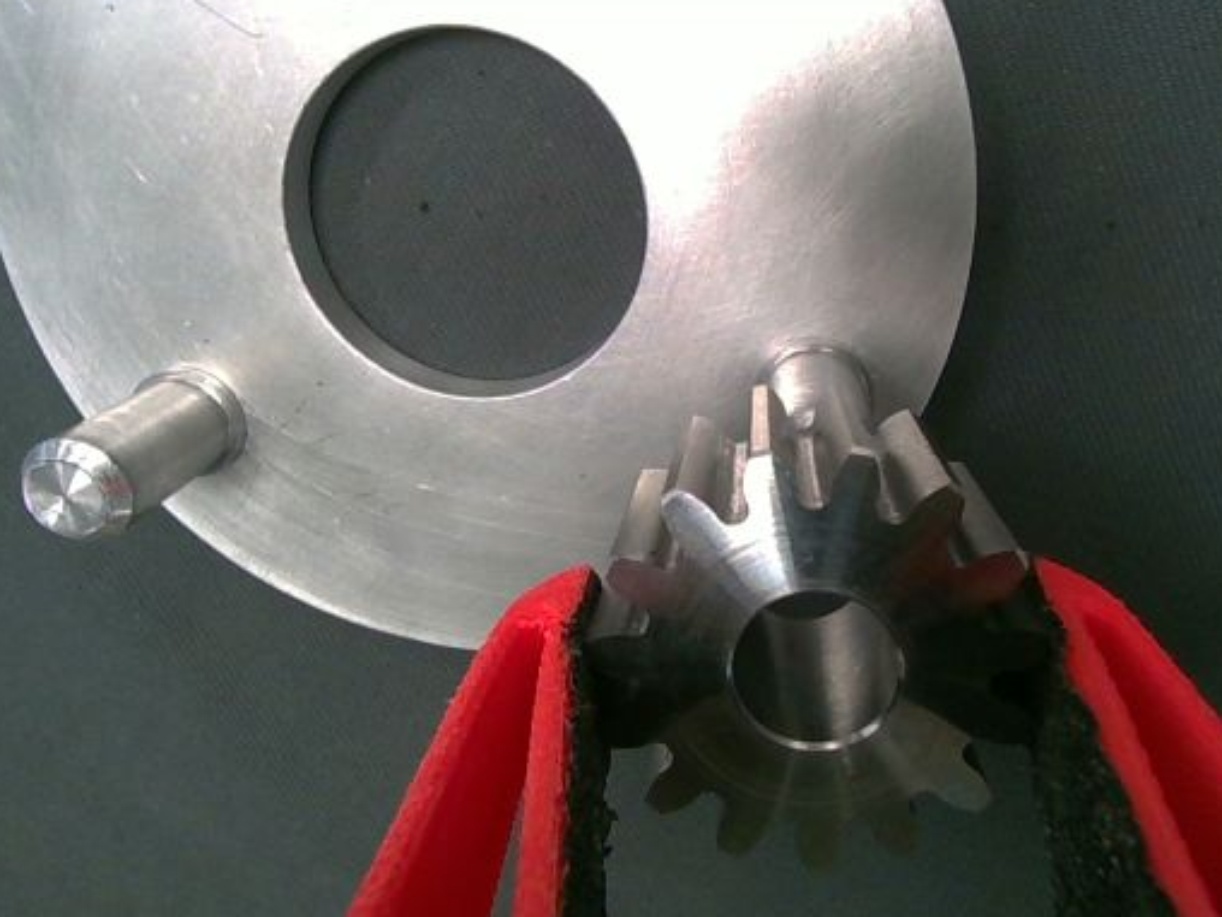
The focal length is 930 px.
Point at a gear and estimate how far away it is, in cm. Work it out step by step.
Location: (809, 629)
Opposite edges: (679, 452), (918, 793)
Span in the image = √((918 - 679)² + (793 - 452)²) = 416 px
Real span ≈ 3.9 cm
Depth = focal length × real span / span in the image = 930 × 3.9 / 416 = 8.7 cm
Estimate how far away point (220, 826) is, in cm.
16.9
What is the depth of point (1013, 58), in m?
0.118
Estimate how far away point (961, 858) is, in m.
0.162
